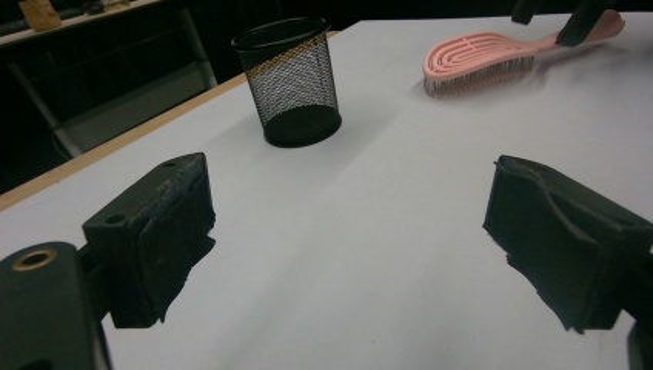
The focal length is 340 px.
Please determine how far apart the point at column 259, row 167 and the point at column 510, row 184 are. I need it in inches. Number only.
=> 10.0
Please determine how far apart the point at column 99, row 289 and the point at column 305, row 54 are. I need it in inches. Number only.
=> 10.0
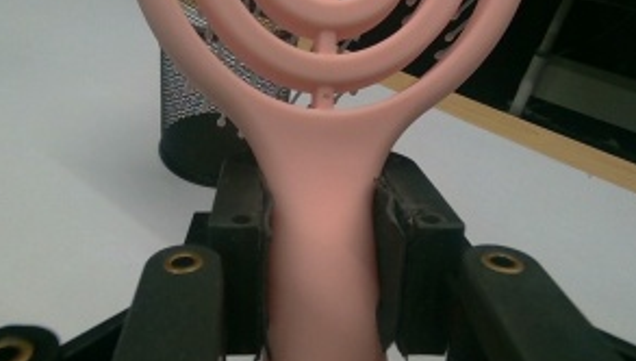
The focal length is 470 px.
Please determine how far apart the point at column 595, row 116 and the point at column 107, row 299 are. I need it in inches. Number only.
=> 67.7
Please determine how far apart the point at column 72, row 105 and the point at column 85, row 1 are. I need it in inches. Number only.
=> 9.5
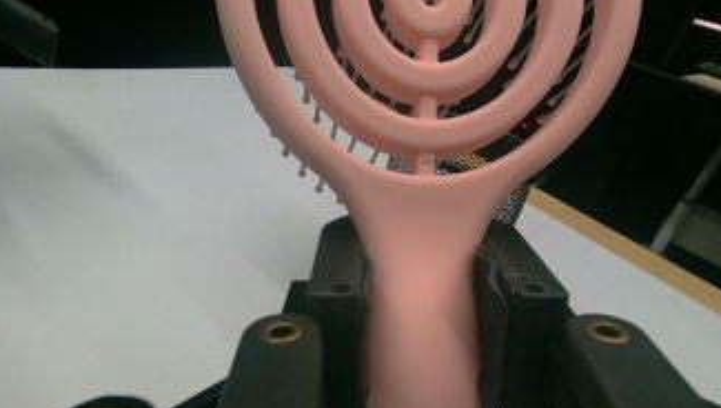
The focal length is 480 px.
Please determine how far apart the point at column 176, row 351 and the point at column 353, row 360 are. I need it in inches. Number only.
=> 6.9
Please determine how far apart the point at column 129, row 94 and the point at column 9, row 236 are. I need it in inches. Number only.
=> 9.1
